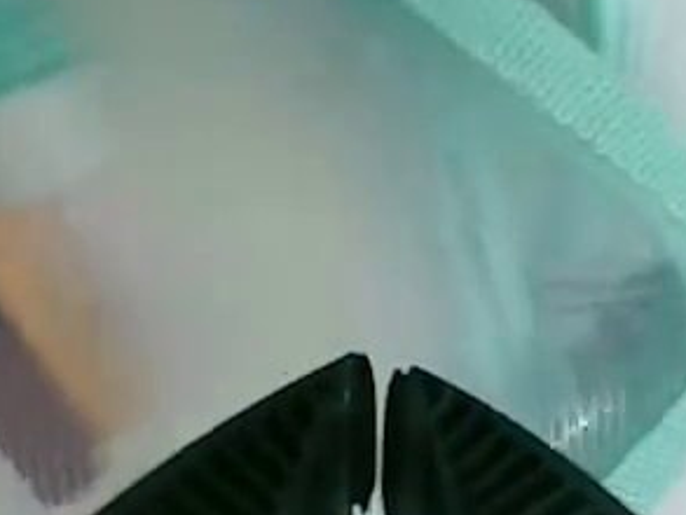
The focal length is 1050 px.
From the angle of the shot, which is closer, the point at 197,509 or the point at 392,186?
the point at 197,509

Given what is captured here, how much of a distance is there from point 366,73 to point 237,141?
2.2 centimetres

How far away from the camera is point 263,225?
167 millimetres

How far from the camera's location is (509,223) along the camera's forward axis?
169 mm

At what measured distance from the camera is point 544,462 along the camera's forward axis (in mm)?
110

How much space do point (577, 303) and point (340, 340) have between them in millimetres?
39

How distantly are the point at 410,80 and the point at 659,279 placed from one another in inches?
2.06

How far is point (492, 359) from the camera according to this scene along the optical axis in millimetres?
175

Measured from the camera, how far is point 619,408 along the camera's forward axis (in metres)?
0.175

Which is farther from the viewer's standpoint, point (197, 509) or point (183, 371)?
point (183, 371)

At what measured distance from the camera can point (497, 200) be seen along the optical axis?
0.168 metres

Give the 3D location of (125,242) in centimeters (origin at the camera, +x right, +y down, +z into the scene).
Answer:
(-3.3, -0.2, 16.5)

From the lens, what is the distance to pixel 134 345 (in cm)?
16.9

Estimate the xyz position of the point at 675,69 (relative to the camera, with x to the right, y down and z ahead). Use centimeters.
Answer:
(5.3, -3.0, 16.4)

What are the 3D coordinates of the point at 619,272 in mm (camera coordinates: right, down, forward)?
(45, 3, 170)

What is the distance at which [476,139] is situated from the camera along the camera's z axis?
0.540 ft

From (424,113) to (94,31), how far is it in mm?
50

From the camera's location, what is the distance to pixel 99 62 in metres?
0.158
